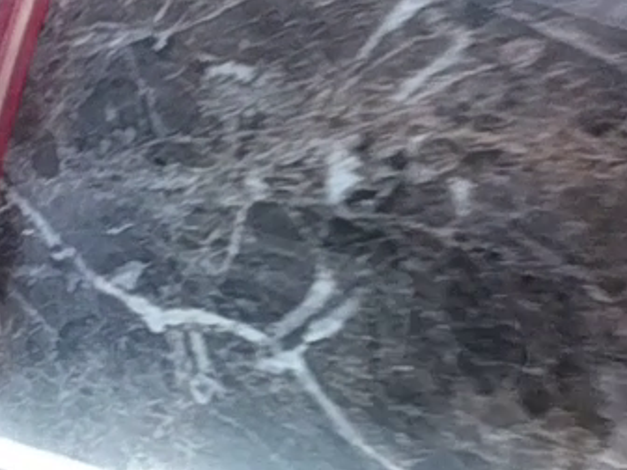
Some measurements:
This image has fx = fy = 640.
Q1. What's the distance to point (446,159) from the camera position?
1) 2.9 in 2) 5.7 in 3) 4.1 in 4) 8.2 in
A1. 2

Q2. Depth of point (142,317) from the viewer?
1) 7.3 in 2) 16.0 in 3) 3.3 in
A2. 1

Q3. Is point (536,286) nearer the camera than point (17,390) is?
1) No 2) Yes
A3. 2

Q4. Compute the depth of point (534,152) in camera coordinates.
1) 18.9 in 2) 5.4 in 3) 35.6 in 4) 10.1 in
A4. 2

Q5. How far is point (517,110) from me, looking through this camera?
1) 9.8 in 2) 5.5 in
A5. 2

